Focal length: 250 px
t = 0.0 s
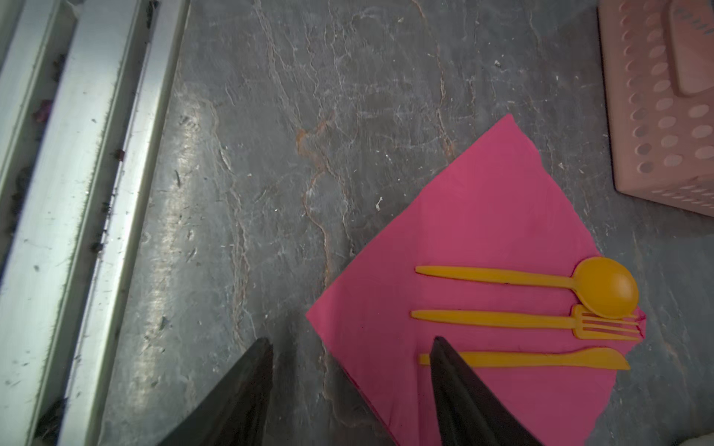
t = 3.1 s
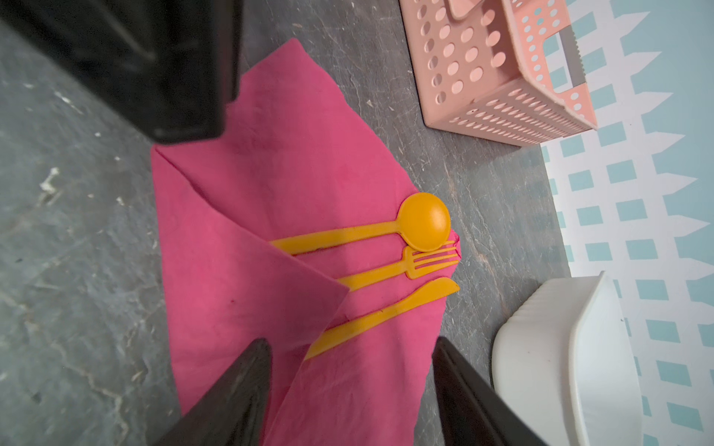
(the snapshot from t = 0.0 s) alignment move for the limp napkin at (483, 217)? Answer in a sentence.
Shift it 3.7 inches right and 0.3 inches up.
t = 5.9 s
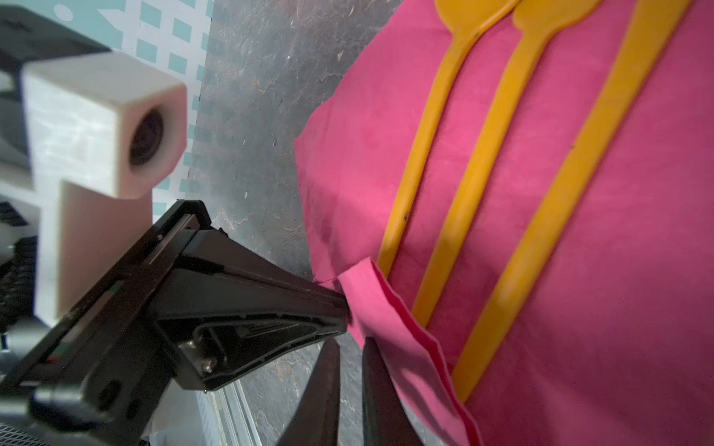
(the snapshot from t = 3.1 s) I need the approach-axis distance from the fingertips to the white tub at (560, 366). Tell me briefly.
Close to 2.1 inches.
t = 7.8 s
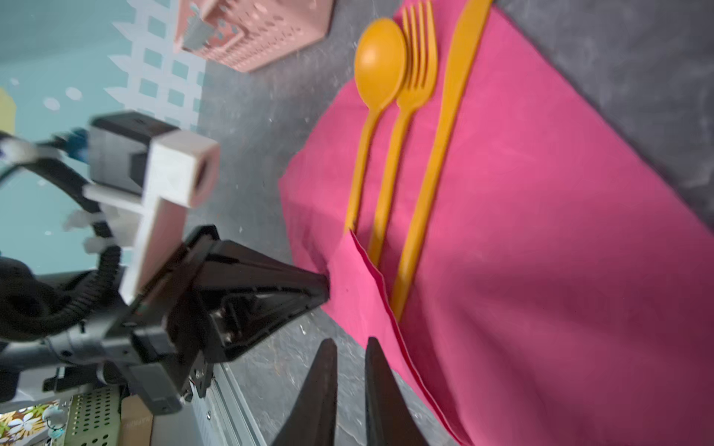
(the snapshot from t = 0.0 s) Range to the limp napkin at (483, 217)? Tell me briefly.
Looks like 6.8 inches.
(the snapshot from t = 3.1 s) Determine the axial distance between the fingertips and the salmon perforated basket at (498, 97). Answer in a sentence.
That'd be 5.5 inches.
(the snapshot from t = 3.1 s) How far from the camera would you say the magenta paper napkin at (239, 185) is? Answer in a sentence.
The depth is 4.7 inches.
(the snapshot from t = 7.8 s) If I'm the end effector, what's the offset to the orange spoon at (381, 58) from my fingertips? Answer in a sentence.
The move is 0.8 inches right, 3.8 inches up and 4.0 inches forward.
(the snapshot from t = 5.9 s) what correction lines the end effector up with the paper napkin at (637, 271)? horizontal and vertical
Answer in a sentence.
Shift 2.8 inches right and 1.9 inches up.
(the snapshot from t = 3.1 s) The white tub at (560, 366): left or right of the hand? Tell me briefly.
Hmm, right.
